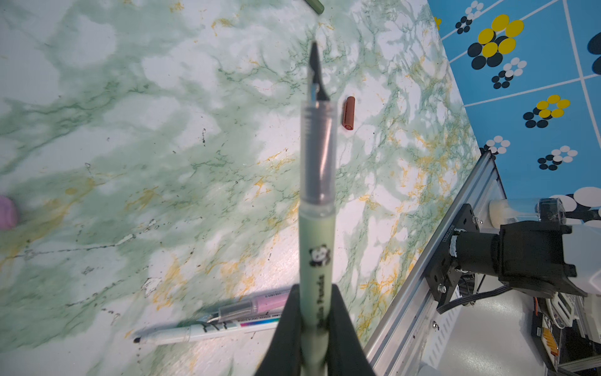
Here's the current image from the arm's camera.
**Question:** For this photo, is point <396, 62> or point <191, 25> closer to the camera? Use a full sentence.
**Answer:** Out of point <396, 62> and point <191, 25>, closest to the camera is point <191, 25>.

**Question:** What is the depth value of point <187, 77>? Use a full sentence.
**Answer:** From where the picture was taken, point <187, 77> is about 18.1 centimeters away.

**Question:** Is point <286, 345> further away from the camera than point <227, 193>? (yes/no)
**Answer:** No.

